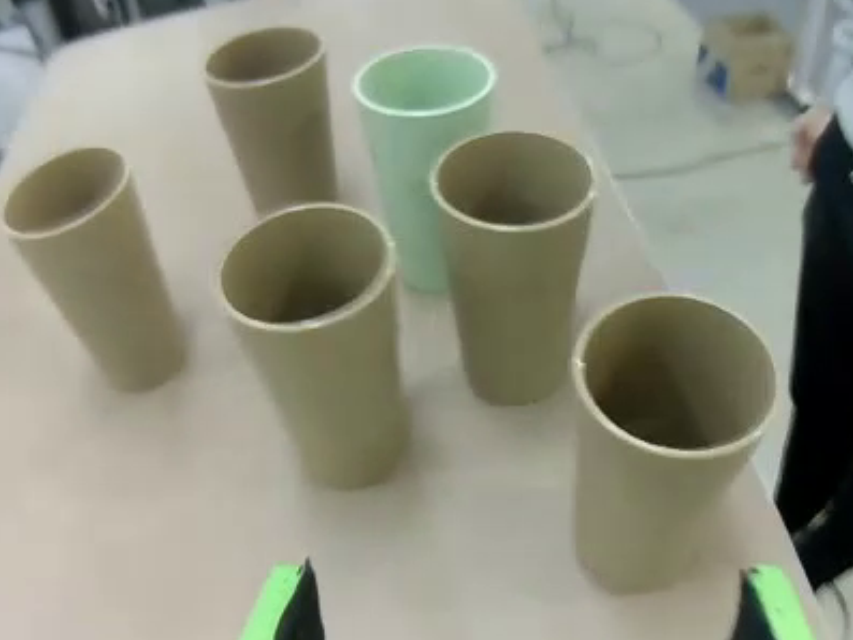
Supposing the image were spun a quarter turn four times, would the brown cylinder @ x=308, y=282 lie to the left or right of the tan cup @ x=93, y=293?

right

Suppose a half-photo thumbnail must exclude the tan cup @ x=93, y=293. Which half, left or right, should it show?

right

